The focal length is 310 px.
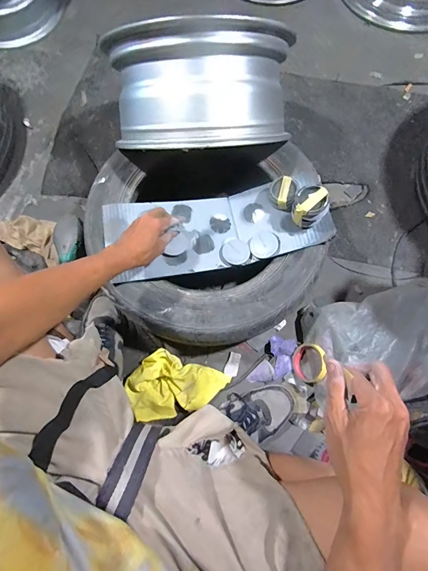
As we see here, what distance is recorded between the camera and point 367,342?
0.667 meters

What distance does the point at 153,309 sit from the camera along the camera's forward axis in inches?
23.96

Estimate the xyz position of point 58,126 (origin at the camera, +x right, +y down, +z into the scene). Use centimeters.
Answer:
(-48.2, -49.3, 95.2)

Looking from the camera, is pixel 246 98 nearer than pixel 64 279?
No

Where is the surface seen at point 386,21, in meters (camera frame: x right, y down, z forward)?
(0.619, -0.944, 1.099)

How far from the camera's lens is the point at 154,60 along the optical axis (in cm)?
54.1

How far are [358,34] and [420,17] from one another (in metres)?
0.245

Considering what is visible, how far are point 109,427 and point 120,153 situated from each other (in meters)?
0.581

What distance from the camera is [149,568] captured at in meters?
0.274

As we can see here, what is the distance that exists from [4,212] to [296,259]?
80.5 cm

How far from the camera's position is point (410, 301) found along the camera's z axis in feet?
2.222

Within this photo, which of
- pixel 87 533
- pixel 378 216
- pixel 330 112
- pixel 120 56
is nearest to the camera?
pixel 87 533

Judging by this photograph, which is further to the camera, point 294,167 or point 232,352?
point 232,352

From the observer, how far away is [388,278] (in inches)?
31.19

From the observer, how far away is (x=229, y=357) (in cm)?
75.0

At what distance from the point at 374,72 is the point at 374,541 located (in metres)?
1.181

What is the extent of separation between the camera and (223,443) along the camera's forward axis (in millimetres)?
494

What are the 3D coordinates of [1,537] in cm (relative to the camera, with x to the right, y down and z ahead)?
(-14.2, 16.8, 20.5)

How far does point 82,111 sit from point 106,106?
0.254ft

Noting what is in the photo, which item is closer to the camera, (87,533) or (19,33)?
(87,533)

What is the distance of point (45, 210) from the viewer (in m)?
0.869

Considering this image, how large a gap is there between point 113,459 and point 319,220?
546 mm

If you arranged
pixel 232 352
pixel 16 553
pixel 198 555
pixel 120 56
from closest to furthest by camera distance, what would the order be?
pixel 16 553
pixel 198 555
pixel 120 56
pixel 232 352
